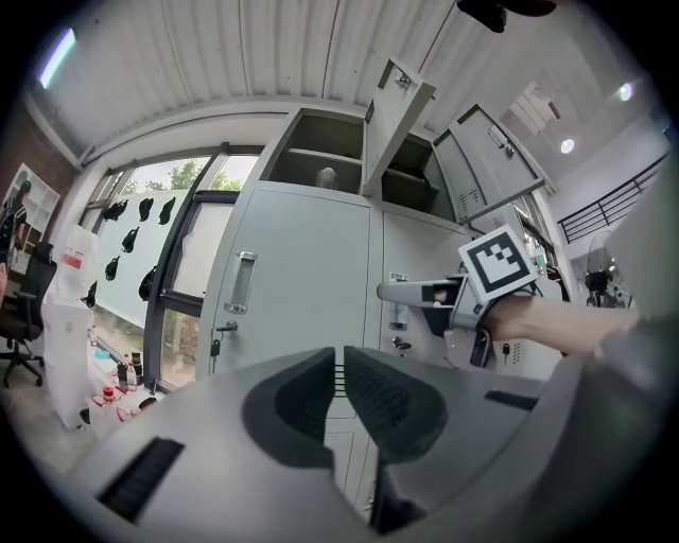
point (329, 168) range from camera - 0.454m.
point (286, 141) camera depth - 0.393m.
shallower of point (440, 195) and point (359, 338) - Point (359, 338).
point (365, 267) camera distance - 0.296m.
